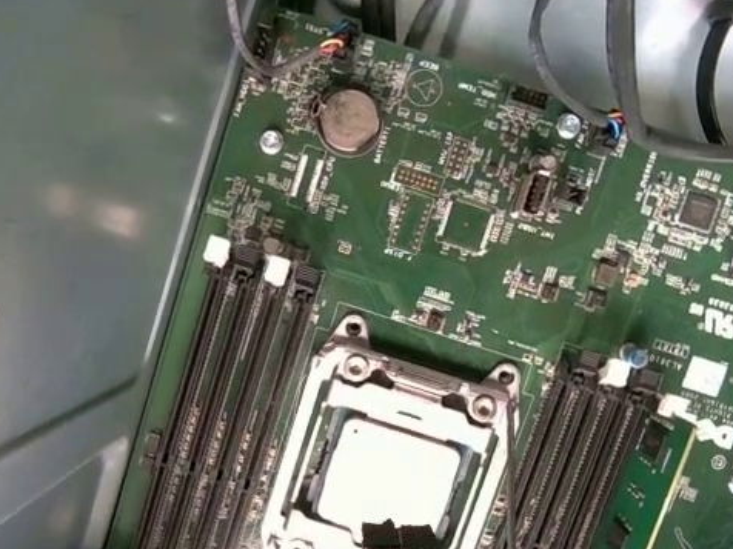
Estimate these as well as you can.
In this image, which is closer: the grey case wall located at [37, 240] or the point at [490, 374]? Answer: The grey case wall located at [37, 240], I think.
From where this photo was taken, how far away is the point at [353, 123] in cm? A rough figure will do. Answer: The camera is 20 centimeters from the point at [353, 123].
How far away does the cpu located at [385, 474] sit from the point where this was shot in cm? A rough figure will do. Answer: Close to 21 centimeters.
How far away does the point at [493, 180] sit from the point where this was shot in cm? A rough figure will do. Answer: I'd say 21 centimeters.
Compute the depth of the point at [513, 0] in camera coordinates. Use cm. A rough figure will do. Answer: The point at [513, 0] sits about 22 centimeters away.
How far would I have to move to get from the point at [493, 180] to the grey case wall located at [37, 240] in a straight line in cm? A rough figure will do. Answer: I get 14 centimeters.
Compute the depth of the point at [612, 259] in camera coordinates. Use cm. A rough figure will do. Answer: I'd estimate 21 centimeters.
